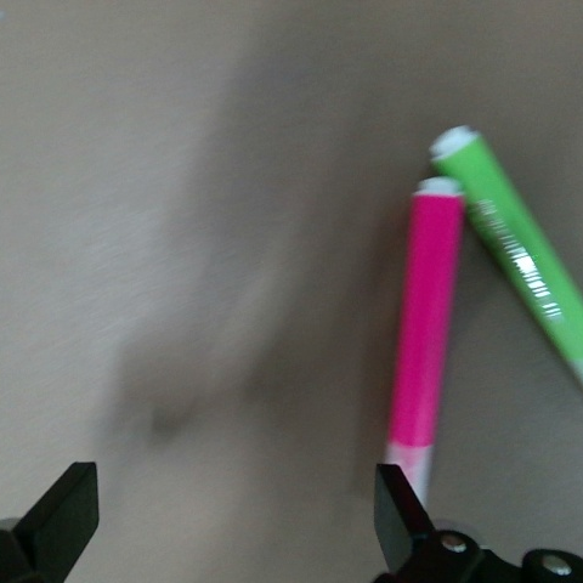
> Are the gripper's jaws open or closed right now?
Open, with a wide gap between them.
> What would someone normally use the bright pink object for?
It looks like a marker, which is normally used for drawing, colouring or writing.
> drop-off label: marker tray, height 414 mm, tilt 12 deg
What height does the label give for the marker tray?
The label gives a height of 414 mm.
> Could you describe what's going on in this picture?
A pink marker and a green marker lie close together on the right side of a plain greyish-brown surface. Two black gripper jaws reach in from the bottom edge, and soft shadows fall across the surface. The picture is a little blurry.
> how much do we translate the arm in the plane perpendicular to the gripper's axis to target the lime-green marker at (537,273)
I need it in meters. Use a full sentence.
In the plane perpendicular to the gripper's axis, the tool must move to align with the lime-green marker at (537,273) by 0.105 meters right and 0.070 meters up.
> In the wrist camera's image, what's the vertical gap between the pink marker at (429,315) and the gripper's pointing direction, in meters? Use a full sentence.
In the gripper's frame, the pink marker at (429,315) sits relative to its pointing line, up or down, at 0.055 meters up.
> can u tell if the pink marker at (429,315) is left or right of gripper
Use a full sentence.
To bring the tool in line with the pink marker at (429,315), nudge it right.
